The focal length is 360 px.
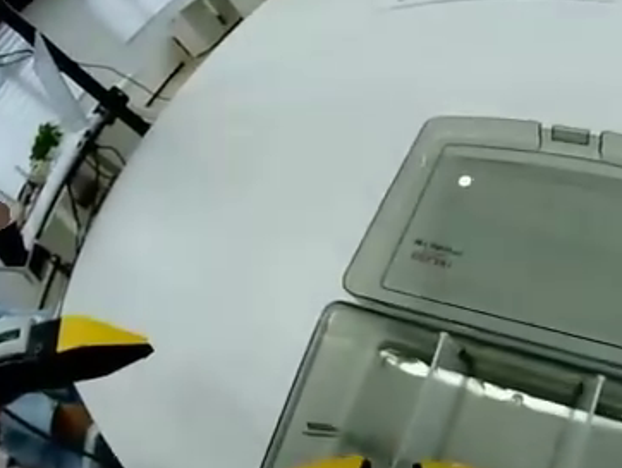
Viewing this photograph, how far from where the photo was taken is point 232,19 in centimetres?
411.1

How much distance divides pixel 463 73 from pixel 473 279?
0.641ft

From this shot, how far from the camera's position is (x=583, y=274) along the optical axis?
0.373 ft

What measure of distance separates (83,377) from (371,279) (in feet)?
0.477

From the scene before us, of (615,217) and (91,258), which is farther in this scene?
(91,258)

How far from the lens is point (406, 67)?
0.963ft

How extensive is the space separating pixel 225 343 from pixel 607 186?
0.247m

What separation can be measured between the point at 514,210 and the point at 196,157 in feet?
1.237

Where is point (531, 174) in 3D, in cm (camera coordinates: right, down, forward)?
(10.3, -3.3, 15.1)

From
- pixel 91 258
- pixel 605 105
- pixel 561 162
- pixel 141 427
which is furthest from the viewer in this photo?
pixel 91 258

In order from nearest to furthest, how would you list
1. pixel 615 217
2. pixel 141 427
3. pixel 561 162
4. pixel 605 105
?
pixel 615 217
pixel 561 162
pixel 605 105
pixel 141 427

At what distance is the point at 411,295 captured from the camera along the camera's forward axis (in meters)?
0.147

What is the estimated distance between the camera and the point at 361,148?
10.34 inches

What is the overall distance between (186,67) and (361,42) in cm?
480.6

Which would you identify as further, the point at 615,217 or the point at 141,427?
the point at 141,427

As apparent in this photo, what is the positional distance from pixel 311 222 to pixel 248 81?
12.64 inches

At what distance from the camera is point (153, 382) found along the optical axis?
272mm

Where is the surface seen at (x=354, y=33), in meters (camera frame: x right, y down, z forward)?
(0.039, -0.243, 0.391)

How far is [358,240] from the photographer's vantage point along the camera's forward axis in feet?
0.718

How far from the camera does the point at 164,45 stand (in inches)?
163.30

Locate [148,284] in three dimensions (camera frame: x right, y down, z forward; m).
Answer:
(-0.170, 0.044, 0.349)

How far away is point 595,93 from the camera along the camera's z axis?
0.178 meters

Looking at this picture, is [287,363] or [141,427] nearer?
[287,363]
